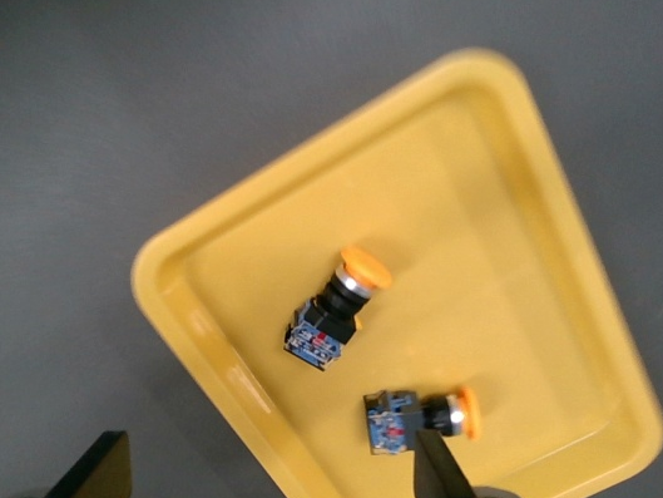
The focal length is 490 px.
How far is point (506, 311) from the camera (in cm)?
34.6
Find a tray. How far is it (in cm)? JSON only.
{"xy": [516, 161], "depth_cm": 29.9}
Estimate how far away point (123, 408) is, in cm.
37.0
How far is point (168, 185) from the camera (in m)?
0.316
